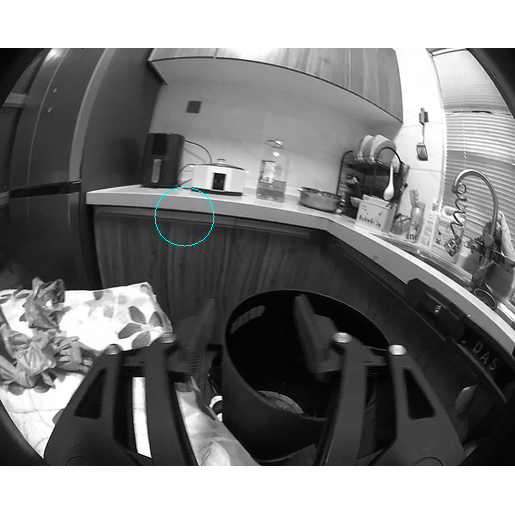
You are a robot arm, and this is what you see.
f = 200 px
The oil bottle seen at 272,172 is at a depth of 94.2 cm.
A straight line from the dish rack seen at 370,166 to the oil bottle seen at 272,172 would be 58.0 cm long.
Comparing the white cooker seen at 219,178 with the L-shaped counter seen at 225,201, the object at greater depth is the white cooker.
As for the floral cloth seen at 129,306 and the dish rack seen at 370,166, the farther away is the dish rack.
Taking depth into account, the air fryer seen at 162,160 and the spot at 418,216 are 129.4 cm apart.
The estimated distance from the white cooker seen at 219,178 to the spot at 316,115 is 84.5 cm.
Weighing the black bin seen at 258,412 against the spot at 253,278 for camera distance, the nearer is the black bin seen at 258,412.
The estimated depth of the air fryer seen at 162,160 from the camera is 82.4 cm.
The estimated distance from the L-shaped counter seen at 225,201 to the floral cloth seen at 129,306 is 45.7 cm.
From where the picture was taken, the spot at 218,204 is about 64.3 cm away.
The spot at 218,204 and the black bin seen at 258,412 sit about 61.0 cm from each other.
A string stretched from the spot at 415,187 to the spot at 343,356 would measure 116.7 cm.
